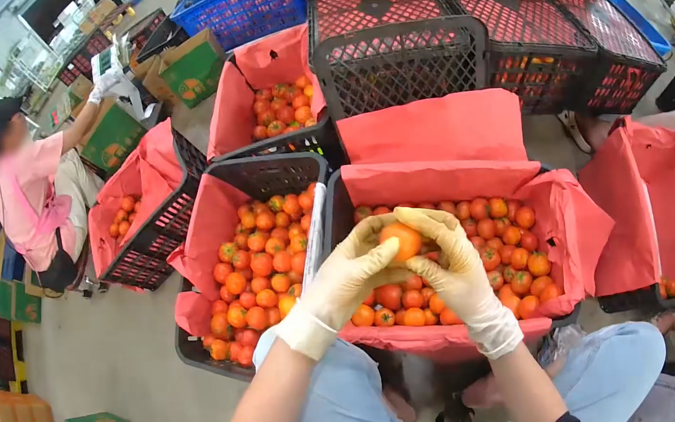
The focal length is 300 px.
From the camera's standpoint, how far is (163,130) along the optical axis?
80.1 cm

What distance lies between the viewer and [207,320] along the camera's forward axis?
654 millimetres

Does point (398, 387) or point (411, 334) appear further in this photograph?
point (398, 387)

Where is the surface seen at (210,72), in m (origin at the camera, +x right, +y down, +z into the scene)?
(-0.602, -0.647, 1.184)

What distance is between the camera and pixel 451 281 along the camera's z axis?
0.946 ft

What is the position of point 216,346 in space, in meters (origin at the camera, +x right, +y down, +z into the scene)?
(-0.297, 0.306, 0.607)

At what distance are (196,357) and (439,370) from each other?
609 millimetres

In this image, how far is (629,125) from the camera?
18.23 inches

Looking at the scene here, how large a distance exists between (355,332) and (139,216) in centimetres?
93.9

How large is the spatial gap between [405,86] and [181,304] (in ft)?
2.231

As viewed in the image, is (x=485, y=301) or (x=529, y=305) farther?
(x=529, y=305)

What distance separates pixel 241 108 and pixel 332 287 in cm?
78.6

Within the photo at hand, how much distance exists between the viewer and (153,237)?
79.2cm

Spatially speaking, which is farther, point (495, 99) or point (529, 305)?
point (495, 99)

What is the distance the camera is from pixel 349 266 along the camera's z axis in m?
0.291

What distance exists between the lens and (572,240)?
42.9 centimetres

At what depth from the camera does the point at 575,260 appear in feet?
1.373

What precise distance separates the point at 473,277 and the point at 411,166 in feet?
1.137

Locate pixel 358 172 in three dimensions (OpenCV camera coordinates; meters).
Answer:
(0.042, -0.079, 0.604)

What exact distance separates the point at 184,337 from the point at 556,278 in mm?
854

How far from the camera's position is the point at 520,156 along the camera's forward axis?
1.867ft
